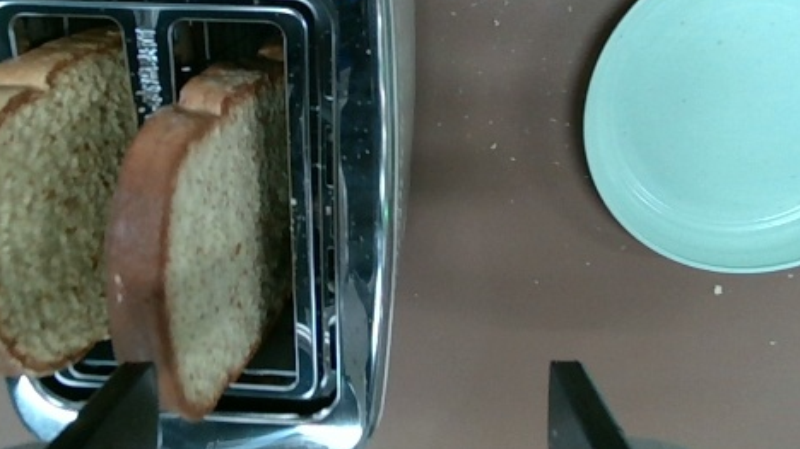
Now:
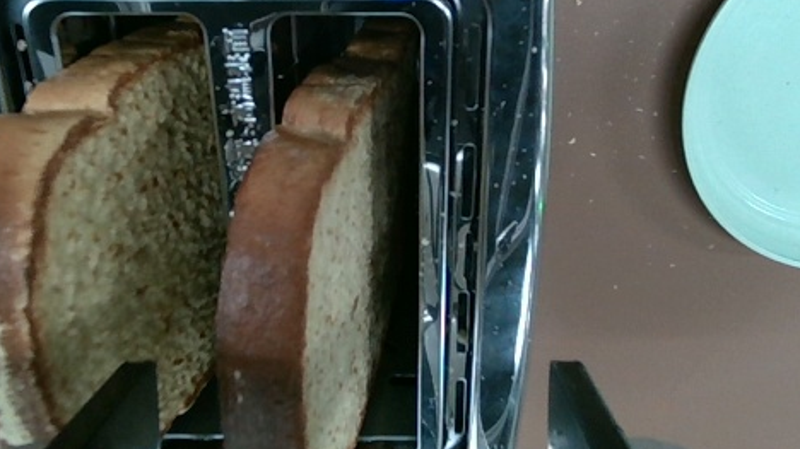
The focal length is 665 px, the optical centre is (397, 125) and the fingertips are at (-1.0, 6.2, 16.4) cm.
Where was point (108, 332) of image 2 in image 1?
[38, 256]
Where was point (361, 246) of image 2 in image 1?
[245, 204]
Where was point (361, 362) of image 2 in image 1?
[249, 302]
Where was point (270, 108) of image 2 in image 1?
[173, 91]
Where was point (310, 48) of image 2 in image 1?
[227, 50]
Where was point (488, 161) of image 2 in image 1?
[337, 138]
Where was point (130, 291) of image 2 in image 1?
[60, 228]
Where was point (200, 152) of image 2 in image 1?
[131, 129]
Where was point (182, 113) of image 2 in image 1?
[114, 96]
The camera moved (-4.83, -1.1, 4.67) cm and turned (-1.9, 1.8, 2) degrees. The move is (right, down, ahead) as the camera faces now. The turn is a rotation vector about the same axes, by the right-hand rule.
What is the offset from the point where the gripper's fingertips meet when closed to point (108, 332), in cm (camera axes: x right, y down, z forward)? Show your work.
Same point in image 1: (38, 256)
Lens distortion: small
Without the rotation = (38, 256) rotated by (1.9, -1.8, -2) degrees = (17, 248)
Disparity in x = 17 − 108 = -91 px
Pixels from centre = 17 − 397 = -380 px
Depth = (focal length × move right − pixels from centre × move ahead) ÷ disparity = (665 × (-4.83) − (-380) × 4.67) ÷ (-91) = (-3211.95 − (-1774.6)) ÷ (-91) = -1437.35 ÷ (-91) = 15.8 cm
Right of the camera = (x − centre x) × depth ÷ focal length = (108 − 397) × 15.8 ÷ 665 = -6.9 cm
Down from the camera = (y − centre y) × depth ÷ focal length = (332 − 125) × 15.8 ÷ 665 = 4.9 cm
From the fingertips = (right, down, depth) − fingertips = (-6.9, 4.9, 15.8) − (-1.0, 6.2, 16.4) = (-5.9, -1.3, -0.6) cm
If I closed now, would that point be between the fingertips? no
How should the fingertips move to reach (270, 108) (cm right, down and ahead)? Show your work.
Same point in image 1: (173, 91)
Lens distortion: small
Without the rotation = (173, 91) rotated by (1.9, -1.8, -2) degrees = (148, 77)
Disparity in x = 148 − 270 = -122 px
Pixels from centre = 148 − 397 = -249 px
Depth = (focal length × move right − pixels from centre × move ahead) ÷ disparity = (665 × (-4.83) − (-249) × 4.67) ÷ (-122) = (-3211.95 − (-1162.83)) ÷ (-122) = -2049.12 ÷ (-122) = 16.8 cm
Right of the camera = (x − centre x) × depth ÷ focal length = (270 − 397) × 16.8 ÷ 665 = -3.2 cm
Down from the camera = (y − centre y) × depth ÷ focal length = (108 − 125) × 16.8 ÷ 665 = -0.4 cm
From the fingertips = (right, down, depth) − fingertips = (-3.2, -0.4, 16.8) − (-1.0, 6.2, 16.4) = (-2.2, -6.6, 0.4) cm
If I closed now, would that point be between the fingertips? no
